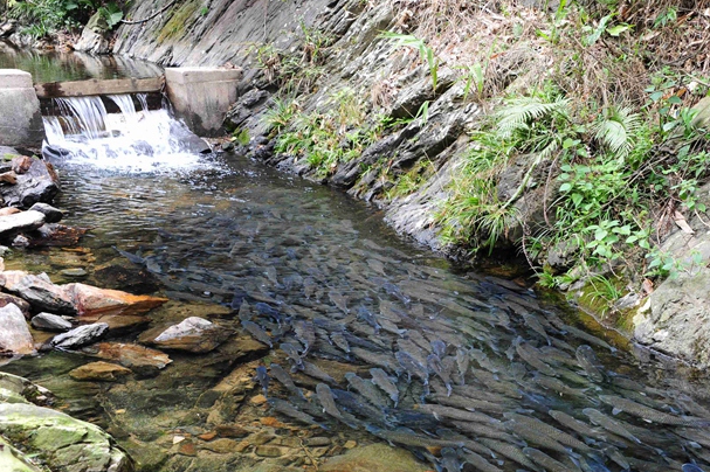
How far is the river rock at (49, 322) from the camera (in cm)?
487.1
